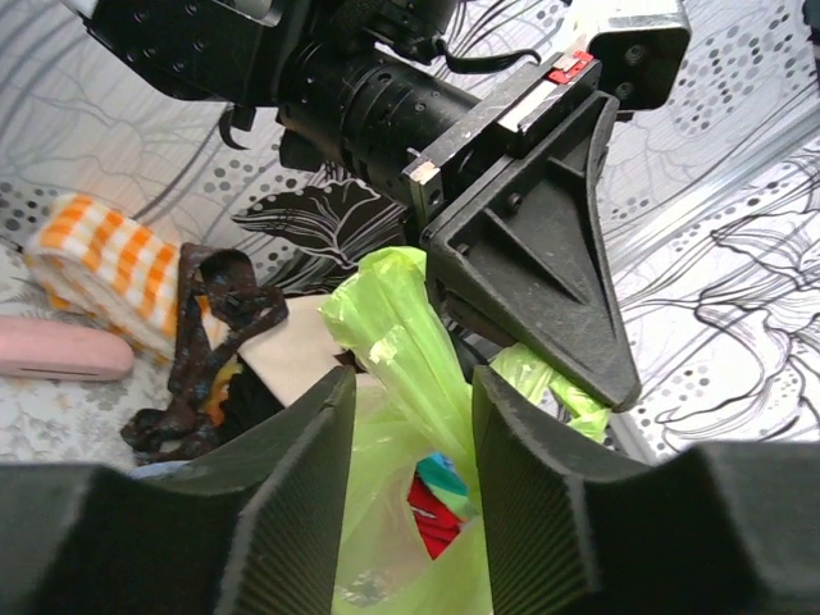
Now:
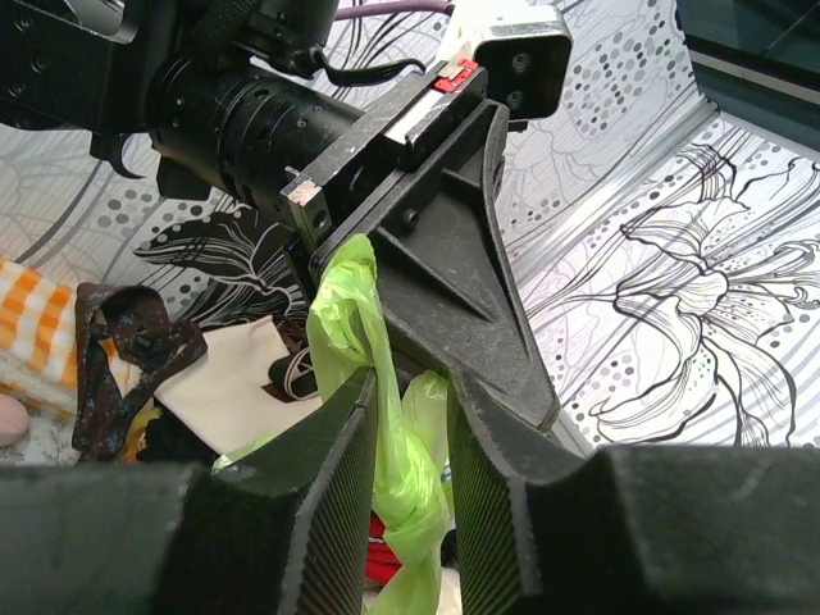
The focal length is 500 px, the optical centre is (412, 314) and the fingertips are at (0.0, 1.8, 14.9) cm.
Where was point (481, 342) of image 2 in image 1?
[571, 322]
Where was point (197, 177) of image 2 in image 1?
[318, 150]
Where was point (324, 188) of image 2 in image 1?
[442, 170]
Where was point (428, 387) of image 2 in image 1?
[518, 359]
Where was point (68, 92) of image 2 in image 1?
[220, 68]
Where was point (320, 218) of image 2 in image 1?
[435, 196]
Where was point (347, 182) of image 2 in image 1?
[458, 164]
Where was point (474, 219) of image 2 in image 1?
[574, 207]
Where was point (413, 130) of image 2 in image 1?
[525, 119]
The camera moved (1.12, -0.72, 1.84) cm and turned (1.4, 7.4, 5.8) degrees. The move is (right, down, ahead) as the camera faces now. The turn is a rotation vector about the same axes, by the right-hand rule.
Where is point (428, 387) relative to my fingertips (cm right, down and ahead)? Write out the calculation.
In image 1: (518, 359)
Lens distortion: small
Corrected for the turn = (518, 359) rotated by (-1.4, -7.4, -5.8) degrees = (457, 363)
Parallax in x = 457 - 428 = 29 px
Pixels from centre = 457 - 412 = 45 px
Depth = (focal length * move right - pixels from centre * move ahead) / parallax = (500 * 1.12 - 45 * 1.84) / 29 = (560 - 82.8) / 29 = 477.2 / 29 = 16.5 cm
Right of the camera = (x - centre x) * depth / focal length = (428 - 412) * 16.5 / 500 = 0.5 cm
Down from the camera = (y - centre y) * depth / focal length = (387 - 314) * 16.5 / 500 = 2.4 cm
From the fingertips = (right, down, depth) - fingertips = (0.5, 2.4, 16.5) - (0.0, 1.8, 14.9) = (0.5, 0.6, 1.6) cm
Between the fingers? maybe
